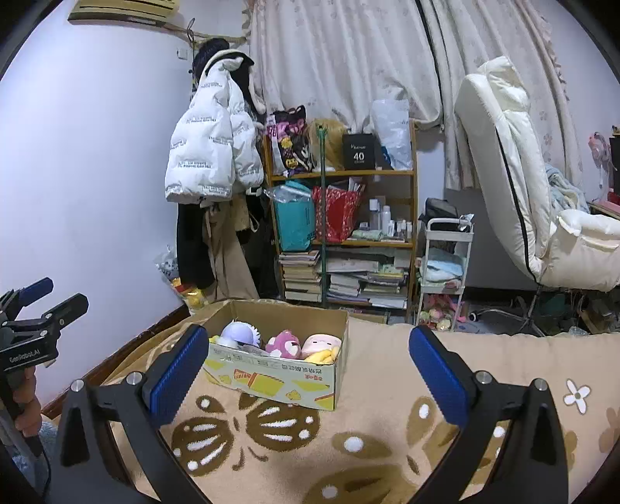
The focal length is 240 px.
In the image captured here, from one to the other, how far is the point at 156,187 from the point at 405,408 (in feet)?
4.677

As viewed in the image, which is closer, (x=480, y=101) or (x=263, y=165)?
(x=480, y=101)

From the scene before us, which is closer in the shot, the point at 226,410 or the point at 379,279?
the point at 226,410

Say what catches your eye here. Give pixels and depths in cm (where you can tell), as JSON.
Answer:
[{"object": "patterned blanket", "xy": [380, 388], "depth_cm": 36.0}, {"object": "cardboard box", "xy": [271, 372], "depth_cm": 31.7}, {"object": "pale lilac plush", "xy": [240, 334], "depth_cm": 40.3}, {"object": "pink plush", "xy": [285, 343], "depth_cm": 40.1}, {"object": "peach-and-yellow plush", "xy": [322, 345]}]

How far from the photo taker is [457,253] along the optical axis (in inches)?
40.25

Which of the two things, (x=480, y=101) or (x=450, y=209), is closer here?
(x=480, y=101)

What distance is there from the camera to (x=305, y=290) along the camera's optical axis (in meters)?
1.253

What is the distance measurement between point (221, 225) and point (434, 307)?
44.61 inches

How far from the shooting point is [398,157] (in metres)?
0.906

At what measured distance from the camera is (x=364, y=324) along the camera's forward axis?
0.545 metres

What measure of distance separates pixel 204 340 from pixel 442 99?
1287mm

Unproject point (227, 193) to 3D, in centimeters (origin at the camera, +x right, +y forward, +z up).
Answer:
(-32.9, 90.6, 25.9)

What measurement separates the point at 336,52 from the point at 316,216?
3.005 ft

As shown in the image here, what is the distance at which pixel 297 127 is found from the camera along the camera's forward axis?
0.990 meters

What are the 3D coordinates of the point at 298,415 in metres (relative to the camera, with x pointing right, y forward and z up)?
(-0.016, 0.323, -0.253)

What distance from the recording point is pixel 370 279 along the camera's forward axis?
1147mm

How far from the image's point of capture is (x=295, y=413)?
1.072 feet

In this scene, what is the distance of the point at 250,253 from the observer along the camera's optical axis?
1.295m
